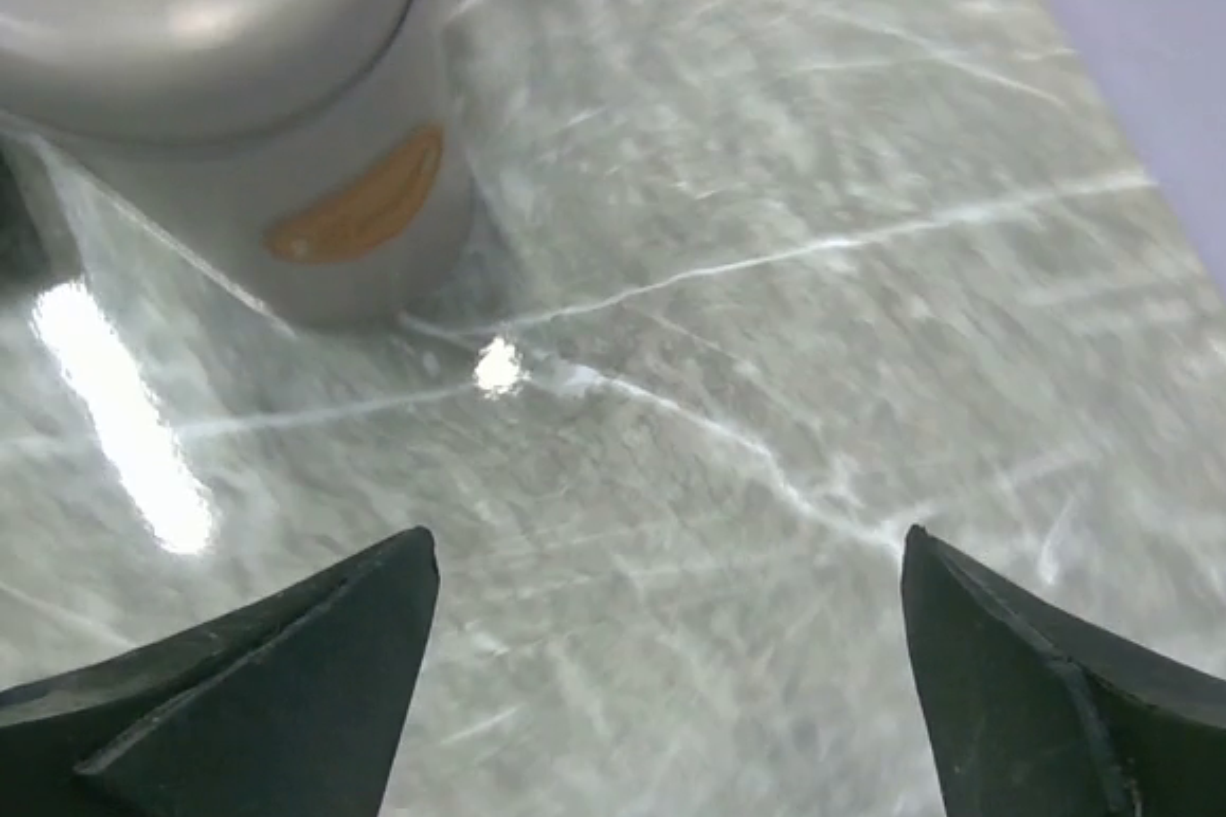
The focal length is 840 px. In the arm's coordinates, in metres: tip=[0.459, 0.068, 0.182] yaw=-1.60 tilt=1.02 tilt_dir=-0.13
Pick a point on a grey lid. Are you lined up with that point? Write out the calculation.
Grey lid: pixel (130, 41)
Going straight down, the gripper lands at: (609, 558)
Error right in the image: about -0.099 m
Error up in the image: about 0.092 m
Image right, in the arm's axes = (cos(yaw), sin(yaw)) = (cos(-1.60), sin(-1.60)) = (-0.029, -1.000)
Image up, in the arm's axes = (-sin(yaw), cos(yaw)) = (1.000, -0.029)
Move = error right * image right + error up * image up = -0.099 * (-0.029, -1.000) + 0.092 * (1.000, -0.029) = (0.095, 0.096) m
Target = tip + move = (0.459, 0.068) + (0.095, 0.096) = (0.554, 0.164) m
Length of the move = sqrt(0.095^2 + 0.096^2) = 0.135 m
Lined up (within 0.02 m)? 0.135 >= 0.02, so no
